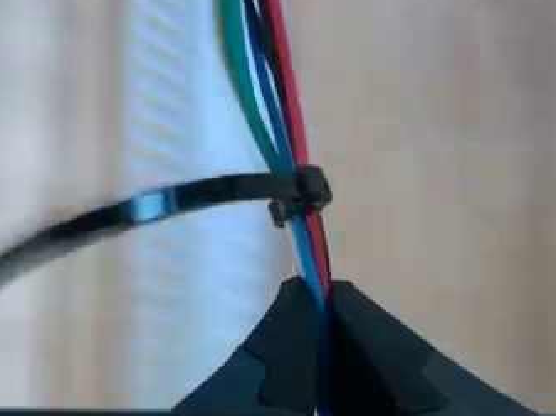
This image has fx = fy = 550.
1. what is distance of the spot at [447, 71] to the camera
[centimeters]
25.4 cm.
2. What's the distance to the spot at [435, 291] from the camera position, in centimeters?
24.4 cm.
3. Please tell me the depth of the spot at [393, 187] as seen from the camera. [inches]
10.2 in.
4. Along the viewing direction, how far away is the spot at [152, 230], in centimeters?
31.7 cm.
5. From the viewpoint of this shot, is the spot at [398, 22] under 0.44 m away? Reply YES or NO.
YES.
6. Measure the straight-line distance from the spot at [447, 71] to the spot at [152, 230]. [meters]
0.182 m.
